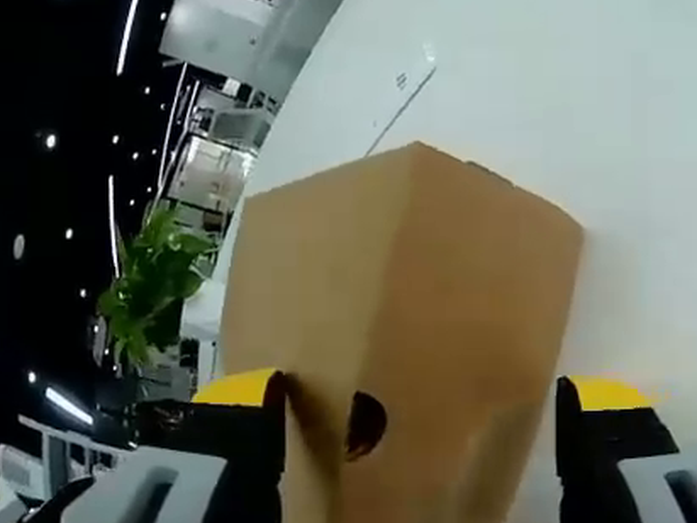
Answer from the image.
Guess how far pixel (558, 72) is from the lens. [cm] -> 14.7
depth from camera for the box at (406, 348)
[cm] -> 9.3
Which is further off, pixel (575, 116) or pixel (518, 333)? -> pixel (575, 116)
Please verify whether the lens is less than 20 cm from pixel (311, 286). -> Yes
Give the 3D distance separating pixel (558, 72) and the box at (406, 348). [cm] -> 16.5
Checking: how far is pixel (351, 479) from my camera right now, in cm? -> 9.1
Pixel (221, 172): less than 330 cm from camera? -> No
